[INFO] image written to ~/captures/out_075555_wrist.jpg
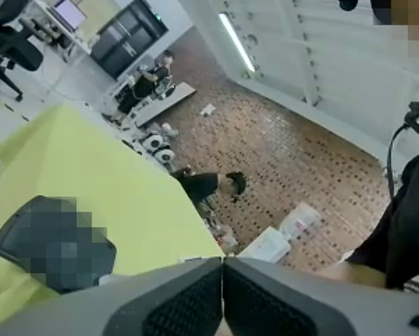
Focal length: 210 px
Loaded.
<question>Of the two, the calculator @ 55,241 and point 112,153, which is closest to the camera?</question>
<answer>the calculator @ 55,241</answer>
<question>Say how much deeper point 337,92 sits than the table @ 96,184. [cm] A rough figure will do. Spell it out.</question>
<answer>two hundred thirty centimetres</answer>
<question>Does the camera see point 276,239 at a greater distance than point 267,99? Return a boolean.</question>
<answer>false</answer>
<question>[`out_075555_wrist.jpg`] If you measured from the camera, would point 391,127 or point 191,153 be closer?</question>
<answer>point 391,127</answer>
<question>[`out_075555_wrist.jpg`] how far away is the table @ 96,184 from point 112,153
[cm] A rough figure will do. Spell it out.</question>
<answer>twenty-two centimetres</answer>
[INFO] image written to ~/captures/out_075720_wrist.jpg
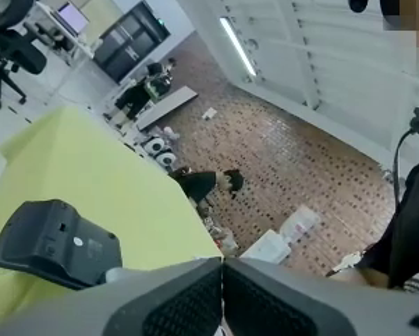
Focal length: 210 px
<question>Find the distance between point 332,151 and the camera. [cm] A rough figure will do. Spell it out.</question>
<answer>two hundred seventy-eight centimetres</answer>
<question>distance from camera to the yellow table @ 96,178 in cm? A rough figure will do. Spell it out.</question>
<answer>forty-six centimetres</answer>
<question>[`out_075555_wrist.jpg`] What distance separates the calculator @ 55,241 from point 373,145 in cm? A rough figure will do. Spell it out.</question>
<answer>three hundred twenty-nine centimetres</answer>
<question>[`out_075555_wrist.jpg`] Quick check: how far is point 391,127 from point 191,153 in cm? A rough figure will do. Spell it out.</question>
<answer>three hundred forty-five centimetres</answer>
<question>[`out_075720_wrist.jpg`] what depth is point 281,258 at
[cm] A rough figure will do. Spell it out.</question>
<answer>two hundred thirty-seven centimetres</answer>
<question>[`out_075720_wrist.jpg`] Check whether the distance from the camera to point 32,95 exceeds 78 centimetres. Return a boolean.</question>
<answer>true</answer>
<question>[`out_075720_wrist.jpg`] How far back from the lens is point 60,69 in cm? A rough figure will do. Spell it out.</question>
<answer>three hundred twelve centimetres</answer>
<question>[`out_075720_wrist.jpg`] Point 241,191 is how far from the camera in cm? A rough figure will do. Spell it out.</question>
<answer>three hundred twenty-eight centimetres</answer>
